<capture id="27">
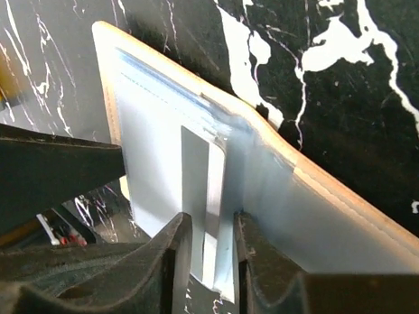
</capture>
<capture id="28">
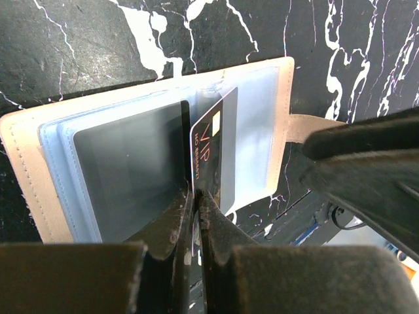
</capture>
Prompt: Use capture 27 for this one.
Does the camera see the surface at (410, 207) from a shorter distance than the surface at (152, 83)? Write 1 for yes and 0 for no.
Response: 1

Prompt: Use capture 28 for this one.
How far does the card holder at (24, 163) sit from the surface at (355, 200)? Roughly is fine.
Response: ~13 centimetres

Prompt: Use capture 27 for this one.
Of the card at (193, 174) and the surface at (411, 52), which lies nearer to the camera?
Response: The surface at (411, 52)

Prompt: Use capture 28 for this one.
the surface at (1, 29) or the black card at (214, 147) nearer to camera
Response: The surface at (1, 29)

